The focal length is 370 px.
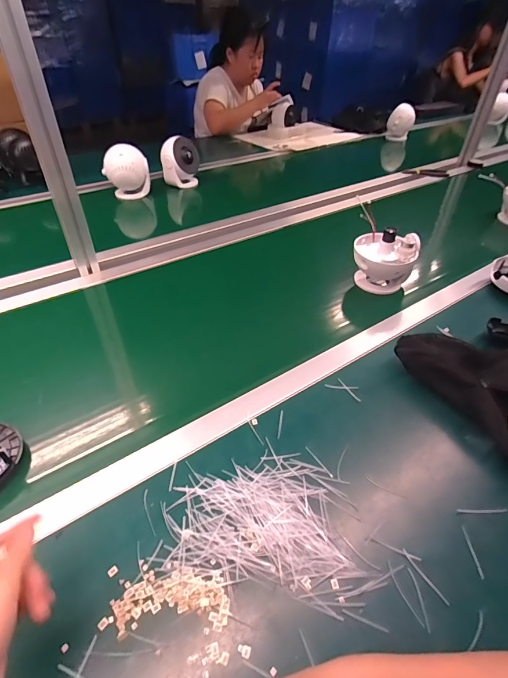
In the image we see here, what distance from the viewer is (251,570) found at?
1.164ft

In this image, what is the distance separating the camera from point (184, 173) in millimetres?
1134

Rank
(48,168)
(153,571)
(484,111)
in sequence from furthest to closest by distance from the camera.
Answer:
1. (484,111)
2. (48,168)
3. (153,571)

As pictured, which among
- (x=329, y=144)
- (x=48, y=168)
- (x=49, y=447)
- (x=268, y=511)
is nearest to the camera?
(x=268, y=511)

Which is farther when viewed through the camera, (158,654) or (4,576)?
(158,654)

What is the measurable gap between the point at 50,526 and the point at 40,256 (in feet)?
3.447

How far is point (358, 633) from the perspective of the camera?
12.75 inches

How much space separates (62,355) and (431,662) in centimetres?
77.7

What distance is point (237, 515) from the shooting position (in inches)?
15.48

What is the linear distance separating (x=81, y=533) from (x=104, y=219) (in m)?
0.961

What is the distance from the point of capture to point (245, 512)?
0.395m

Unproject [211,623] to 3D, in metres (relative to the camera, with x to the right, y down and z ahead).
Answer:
(-0.037, 0.251, 0.324)

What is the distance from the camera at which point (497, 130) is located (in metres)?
1.958

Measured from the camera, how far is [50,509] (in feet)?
1.281

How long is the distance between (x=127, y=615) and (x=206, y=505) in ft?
0.376

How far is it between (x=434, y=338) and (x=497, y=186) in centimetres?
72.1

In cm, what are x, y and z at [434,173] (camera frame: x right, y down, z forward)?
(61.3, -56.2, 124.7)

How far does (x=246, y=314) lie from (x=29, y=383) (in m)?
0.519

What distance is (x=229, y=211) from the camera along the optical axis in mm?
1818

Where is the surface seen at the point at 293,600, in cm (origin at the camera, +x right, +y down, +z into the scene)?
(3.6, 24.1, 33.9)

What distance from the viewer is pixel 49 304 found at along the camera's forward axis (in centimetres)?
76.6

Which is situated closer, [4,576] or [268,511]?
[4,576]

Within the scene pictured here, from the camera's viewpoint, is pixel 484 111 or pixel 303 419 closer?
pixel 303 419
